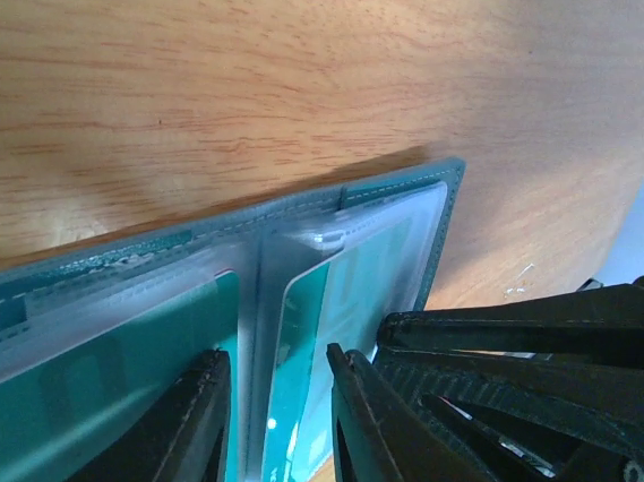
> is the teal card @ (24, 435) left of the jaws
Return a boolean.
true
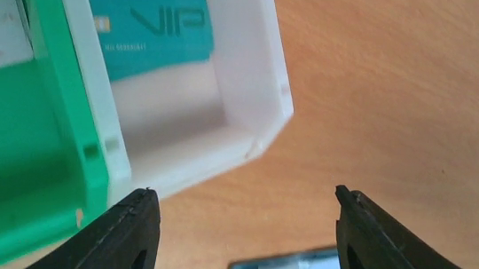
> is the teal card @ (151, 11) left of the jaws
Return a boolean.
true
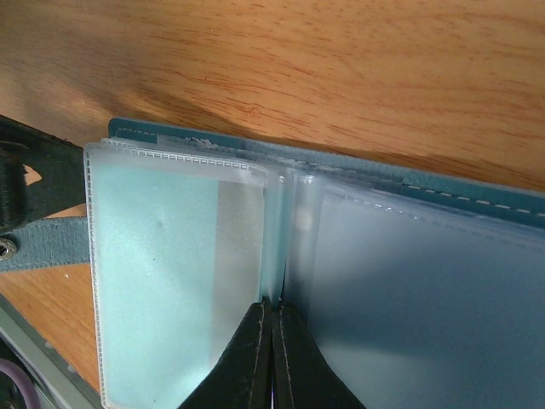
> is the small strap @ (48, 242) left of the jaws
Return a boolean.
true
